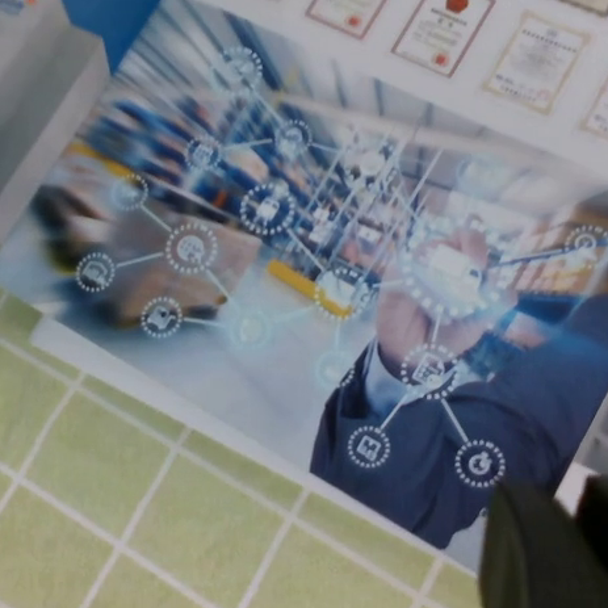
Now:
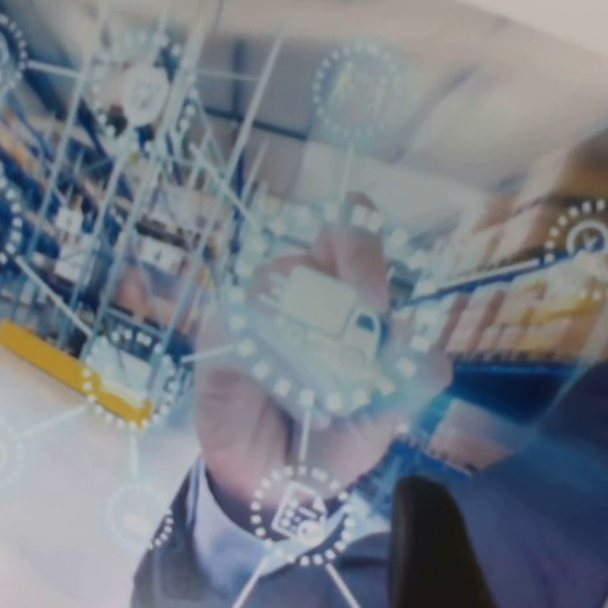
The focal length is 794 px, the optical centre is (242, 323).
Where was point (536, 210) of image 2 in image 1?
[560, 228]
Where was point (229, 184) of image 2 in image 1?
[409, 205]
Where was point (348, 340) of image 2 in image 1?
[464, 281]
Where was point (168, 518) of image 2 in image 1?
[352, 370]
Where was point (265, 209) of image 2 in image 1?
[427, 218]
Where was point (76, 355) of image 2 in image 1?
[313, 279]
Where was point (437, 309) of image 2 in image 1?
[511, 269]
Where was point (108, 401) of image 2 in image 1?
[327, 304]
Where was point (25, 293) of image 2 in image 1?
[289, 246]
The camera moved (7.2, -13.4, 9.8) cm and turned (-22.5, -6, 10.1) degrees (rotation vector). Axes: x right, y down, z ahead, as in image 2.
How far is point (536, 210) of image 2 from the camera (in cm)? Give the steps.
In image 1: (560, 228)
Lens distortion: small
With the camera's turn undone = (560, 228) rotated by (22.5, 6, -10.1) degrees = (665, -217)
Shift in y = -217 − 210 = -427 px
Pixels from centre = -217 − 323 = -540 px
Depth = (focal length × move down − pixels from centre × move ahead) / shift = (794 × (-13.4) − (-540) × 9.8) / (-427) = (-10639.6 − (-5292)) / (-427) = -5347.6 / (-427) = 12.5 cm
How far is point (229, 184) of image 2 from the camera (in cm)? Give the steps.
In image 1: (409, 205)
Lens distortion: small
With the camera's turn undone = (409, 205) rotated by (22.5, 6, -10.1) degrees = (475, -205)
Shift in y = -205 − 184 = -389 px
Pixels from centre = -205 − 323 = -528 px
Depth = (focal length × move down − pixels from centre × move ahead) / shift = (794 × (-13.4) − (-528) × 9.8) / (-389) = (-10639.6 − (-5174.4)) / (-389) = -5465.2 / (-389) = 14.0 cm
